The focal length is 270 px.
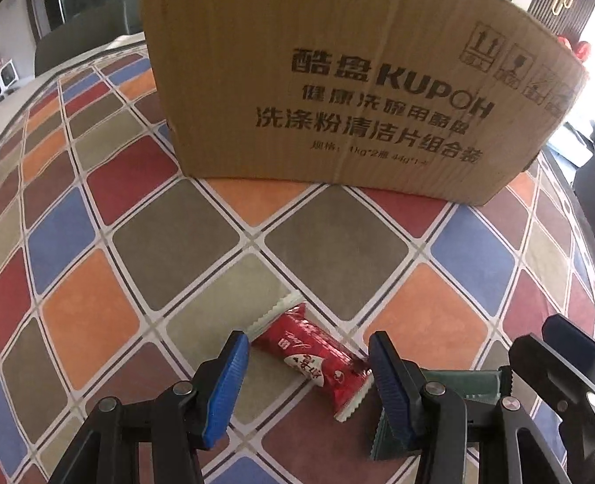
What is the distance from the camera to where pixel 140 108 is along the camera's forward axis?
21.8 cm

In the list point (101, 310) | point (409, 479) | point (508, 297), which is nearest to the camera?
point (409, 479)

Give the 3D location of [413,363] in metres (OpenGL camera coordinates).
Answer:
(0.042, -0.043, -0.084)

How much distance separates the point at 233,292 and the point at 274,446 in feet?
0.268

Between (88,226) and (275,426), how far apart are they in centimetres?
17.6

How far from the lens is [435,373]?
0.373 ft

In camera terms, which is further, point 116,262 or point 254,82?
point 116,262

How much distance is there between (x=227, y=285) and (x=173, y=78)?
0.109 m

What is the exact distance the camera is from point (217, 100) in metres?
0.115

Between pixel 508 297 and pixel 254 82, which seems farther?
pixel 508 297

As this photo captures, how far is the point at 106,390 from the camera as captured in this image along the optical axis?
104 millimetres

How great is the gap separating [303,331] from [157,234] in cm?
10.6

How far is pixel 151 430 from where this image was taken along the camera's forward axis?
0.171 ft

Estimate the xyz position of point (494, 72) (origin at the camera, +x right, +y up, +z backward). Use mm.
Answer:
(89, 82, -82)

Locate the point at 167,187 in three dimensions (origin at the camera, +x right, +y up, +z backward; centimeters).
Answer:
(-8.9, 3.9, -16.9)

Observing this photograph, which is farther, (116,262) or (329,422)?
(116,262)

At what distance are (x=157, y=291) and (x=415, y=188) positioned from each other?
0.574 feet

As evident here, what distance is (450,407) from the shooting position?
0.189 ft

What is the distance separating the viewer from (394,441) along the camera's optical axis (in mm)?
99

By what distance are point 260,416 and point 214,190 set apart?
0.446 ft

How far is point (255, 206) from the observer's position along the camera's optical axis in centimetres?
16.5

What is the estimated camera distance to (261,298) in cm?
13.8

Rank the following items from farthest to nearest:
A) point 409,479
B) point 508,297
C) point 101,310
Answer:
point 508,297, point 101,310, point 409,479
